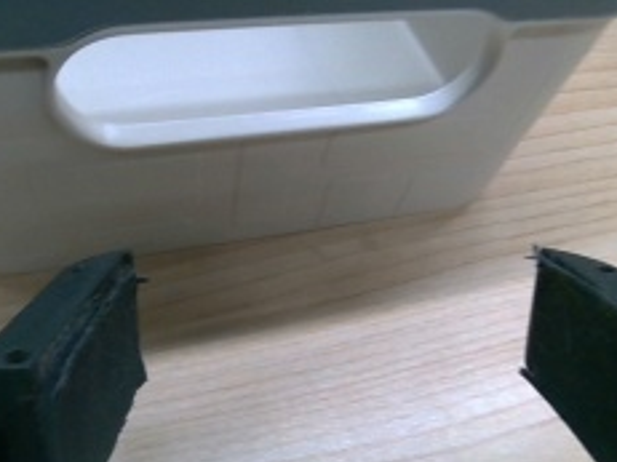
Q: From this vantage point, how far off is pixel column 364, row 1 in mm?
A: 99
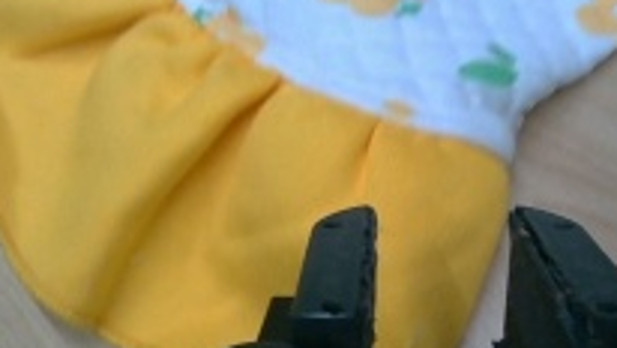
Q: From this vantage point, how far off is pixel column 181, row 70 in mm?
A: 175
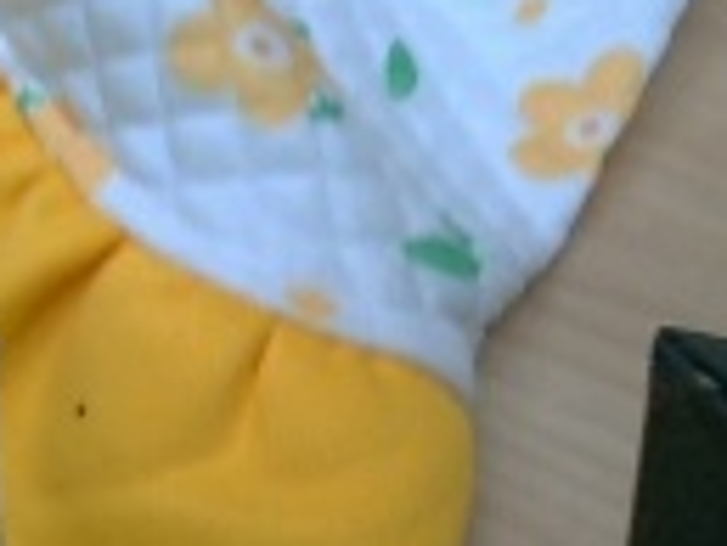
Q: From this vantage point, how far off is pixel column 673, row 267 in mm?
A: 210
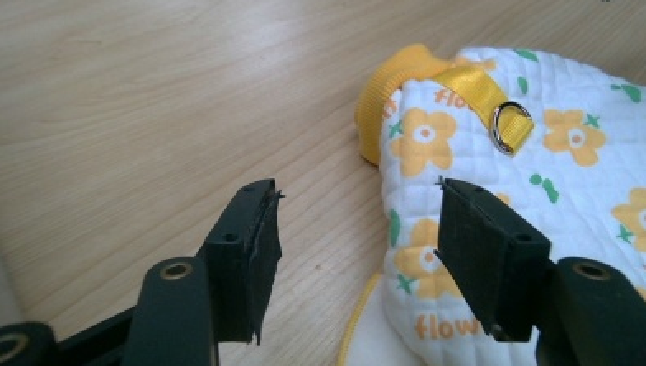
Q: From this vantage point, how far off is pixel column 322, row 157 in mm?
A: 203
